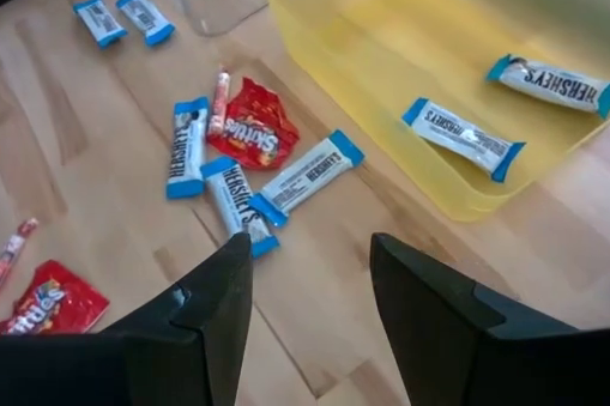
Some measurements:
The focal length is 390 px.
In image coordinates, the red packet at pixel 258,138 lies on the following side of the gripper: left.
For the red packet at pixel 258,138 to end up where the smooth translucent yellow plastic tray at pixel 397,38 is, the camera-frame move is 12.7 cm to the right, 9.8 cm up and 3.7 cm forward.
